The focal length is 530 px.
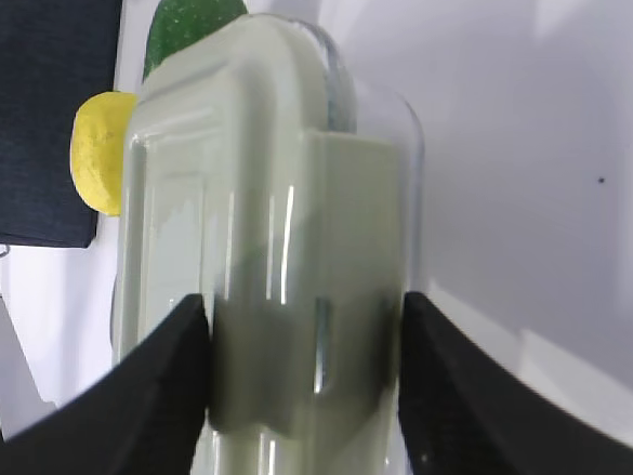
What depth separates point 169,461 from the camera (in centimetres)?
8.5

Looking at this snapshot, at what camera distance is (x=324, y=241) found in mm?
94

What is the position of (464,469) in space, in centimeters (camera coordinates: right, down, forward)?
(2.1, 3.3, 7.7)

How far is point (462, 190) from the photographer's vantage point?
138 millimetres

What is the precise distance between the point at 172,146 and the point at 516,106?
8.6 cm

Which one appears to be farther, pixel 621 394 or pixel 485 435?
pixel 621 394

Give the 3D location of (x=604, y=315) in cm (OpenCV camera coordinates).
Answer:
(5.9, 1.6, 11.1)

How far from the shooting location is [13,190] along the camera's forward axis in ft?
1.14

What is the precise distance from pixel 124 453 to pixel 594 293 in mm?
95

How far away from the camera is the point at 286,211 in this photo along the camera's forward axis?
96mm

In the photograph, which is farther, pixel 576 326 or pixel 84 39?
pixel 84 39

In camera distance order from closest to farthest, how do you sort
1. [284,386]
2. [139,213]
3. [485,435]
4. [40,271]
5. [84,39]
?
[485,435]
[284,386]
[139,213]
[84,39]
[40,271]

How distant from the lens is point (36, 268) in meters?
0.55

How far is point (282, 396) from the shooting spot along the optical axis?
0.315 feet

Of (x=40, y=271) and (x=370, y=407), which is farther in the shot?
(x=40, y=271)

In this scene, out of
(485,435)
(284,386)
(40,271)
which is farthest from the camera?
(40,271)

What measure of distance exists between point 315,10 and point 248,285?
0.413 ft

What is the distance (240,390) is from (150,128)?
3.17 inches

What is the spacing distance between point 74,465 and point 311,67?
2.92 inches

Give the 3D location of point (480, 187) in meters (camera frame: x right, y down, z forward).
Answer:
(0.041, -0.013, 0.134)

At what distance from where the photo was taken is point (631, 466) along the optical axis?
0.203 ft

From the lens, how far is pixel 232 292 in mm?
102

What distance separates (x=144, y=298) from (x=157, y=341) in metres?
0.06
